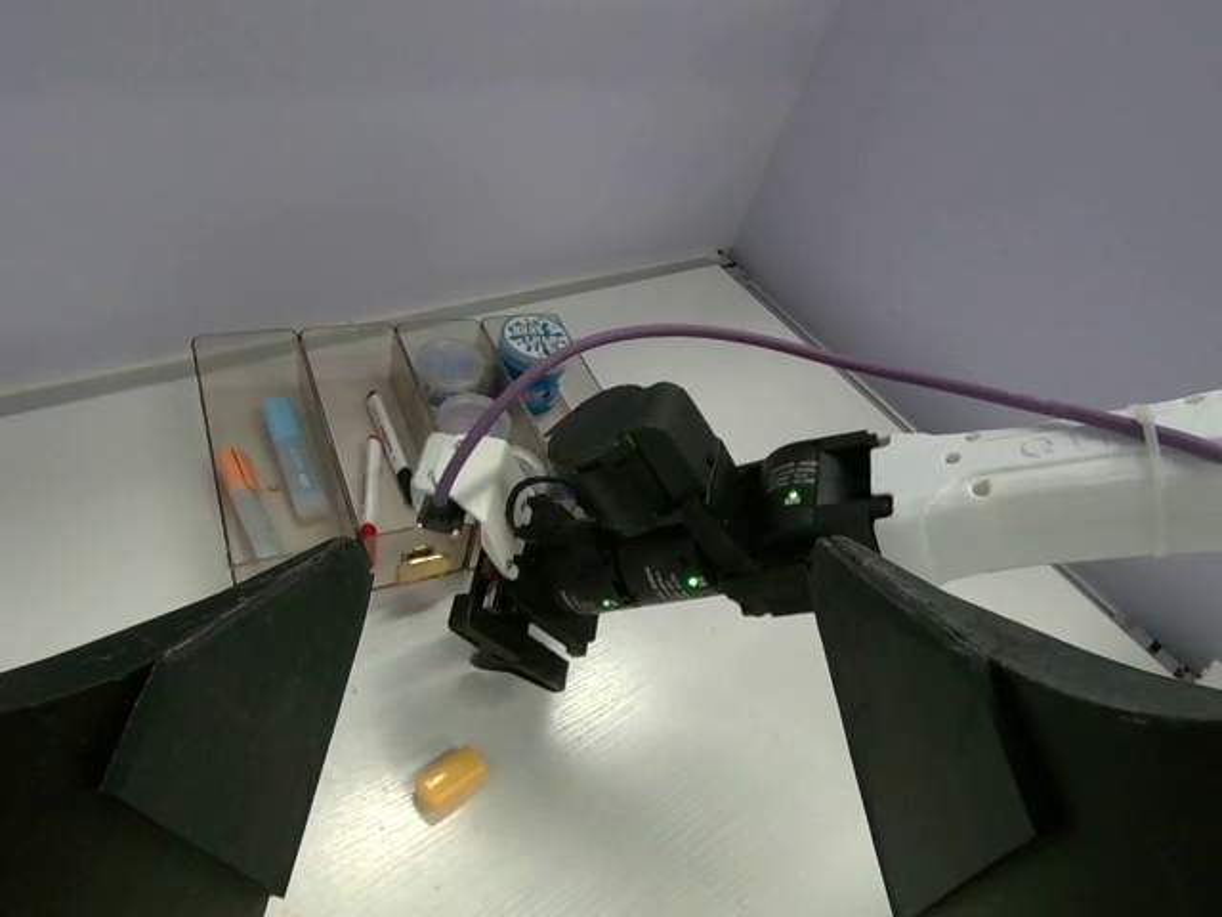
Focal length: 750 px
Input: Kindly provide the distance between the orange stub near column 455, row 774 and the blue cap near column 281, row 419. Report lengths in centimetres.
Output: Estimated: 31.7 cm.
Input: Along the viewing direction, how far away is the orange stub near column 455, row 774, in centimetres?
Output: 45.2 cm or so.
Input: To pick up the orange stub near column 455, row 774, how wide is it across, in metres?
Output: That'd be about 0.028 m.
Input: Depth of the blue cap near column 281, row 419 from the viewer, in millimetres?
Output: It's 596 mm away.
